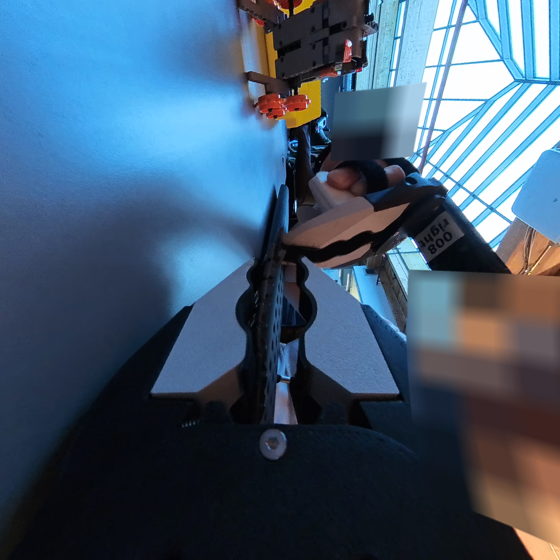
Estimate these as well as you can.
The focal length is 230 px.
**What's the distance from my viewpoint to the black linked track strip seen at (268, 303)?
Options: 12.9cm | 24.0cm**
12.9cm

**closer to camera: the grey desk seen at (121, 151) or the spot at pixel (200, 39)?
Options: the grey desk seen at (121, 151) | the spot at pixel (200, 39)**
the grey desk seen at (121, 151)

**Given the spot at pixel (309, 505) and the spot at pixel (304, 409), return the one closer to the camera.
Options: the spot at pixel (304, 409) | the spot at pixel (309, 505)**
the spot at pixel (309, 505)

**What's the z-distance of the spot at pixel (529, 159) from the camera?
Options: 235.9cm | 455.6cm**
455.6cm

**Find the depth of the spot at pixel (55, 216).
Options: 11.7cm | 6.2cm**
6.2cm

